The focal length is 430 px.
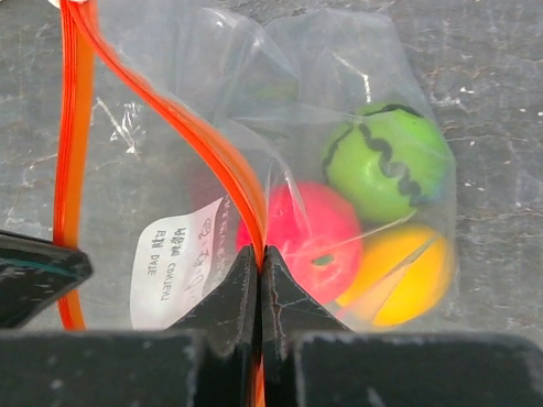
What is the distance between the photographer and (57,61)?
379 millimetres

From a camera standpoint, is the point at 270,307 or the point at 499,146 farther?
the point at 499,146

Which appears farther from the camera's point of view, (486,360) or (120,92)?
(120,92)

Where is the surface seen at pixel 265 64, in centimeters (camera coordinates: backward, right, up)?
(-35.0, -0.4, 11.4)

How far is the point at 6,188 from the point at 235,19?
25.3 cm

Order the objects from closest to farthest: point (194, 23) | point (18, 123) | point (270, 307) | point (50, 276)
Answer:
point (270, 307)
point (50, 276)
point (194, 23)
point (18, 123)

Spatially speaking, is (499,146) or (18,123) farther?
(18,123)

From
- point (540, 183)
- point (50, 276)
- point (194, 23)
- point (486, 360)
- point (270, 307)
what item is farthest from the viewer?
point (194, 23)

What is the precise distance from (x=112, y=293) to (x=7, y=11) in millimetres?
276

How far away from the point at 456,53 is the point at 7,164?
0.396m

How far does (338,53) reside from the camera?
35.0 cm

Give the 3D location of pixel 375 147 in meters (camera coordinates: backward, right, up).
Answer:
(-0.314, 0.075, 0.041)

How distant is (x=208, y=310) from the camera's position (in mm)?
89

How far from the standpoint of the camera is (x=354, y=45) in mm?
349

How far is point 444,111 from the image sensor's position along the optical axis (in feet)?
1.115

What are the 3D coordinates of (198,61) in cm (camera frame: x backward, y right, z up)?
(-35.4, -6.0, 11.8)

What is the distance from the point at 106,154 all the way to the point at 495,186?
0.320 metres

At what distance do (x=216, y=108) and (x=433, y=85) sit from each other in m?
0.175

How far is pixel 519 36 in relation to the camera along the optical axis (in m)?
0.335

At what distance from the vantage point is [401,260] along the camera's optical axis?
0.941 ft

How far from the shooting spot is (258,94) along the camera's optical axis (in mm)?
347

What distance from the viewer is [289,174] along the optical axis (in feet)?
1.080

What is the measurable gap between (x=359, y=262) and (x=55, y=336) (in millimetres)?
267
